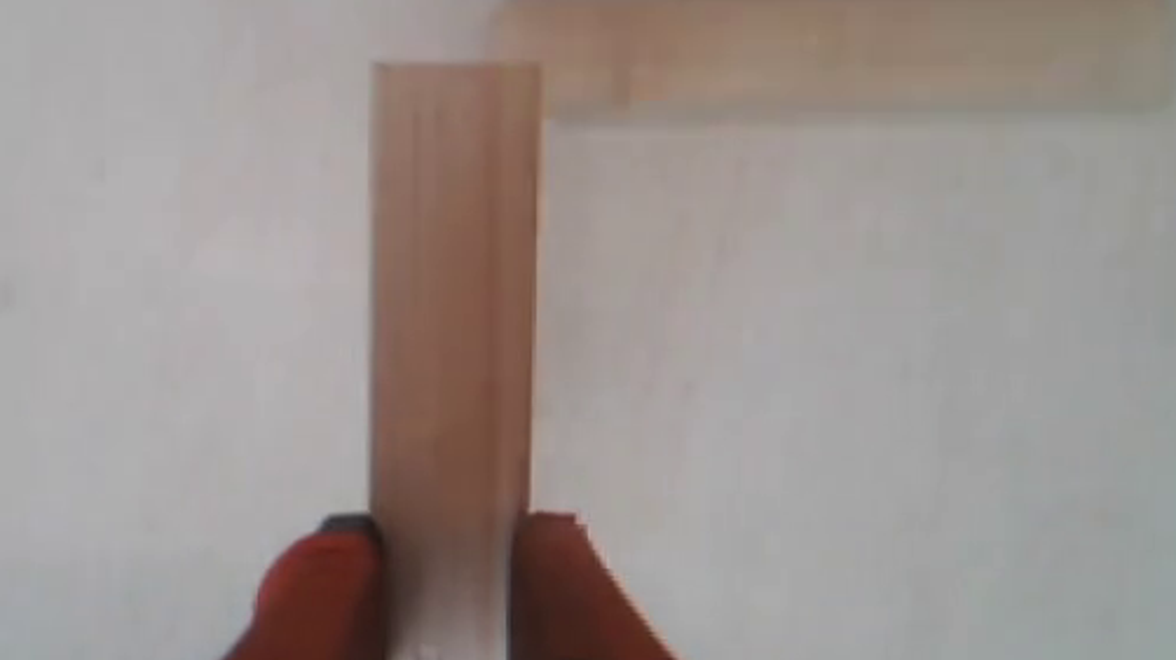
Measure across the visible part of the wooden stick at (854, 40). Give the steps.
True span ≈ 11.1 cm
Edges: (497, 44), (1170, 37)
Apparent span = √((1170 - 497)² + (44 - 37)²) = 673 px
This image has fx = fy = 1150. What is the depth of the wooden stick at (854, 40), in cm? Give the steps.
Distance = focal length × true span / apparent span = 1150 × 11.1 / 673 = 19.0 cm
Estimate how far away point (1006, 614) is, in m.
0.190
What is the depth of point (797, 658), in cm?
19.6
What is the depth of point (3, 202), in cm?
23.5
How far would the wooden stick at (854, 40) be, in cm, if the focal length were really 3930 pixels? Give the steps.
Distance = focal length × true span / apparent span = 3930 × 11.1 / 673 = 64.8 cm
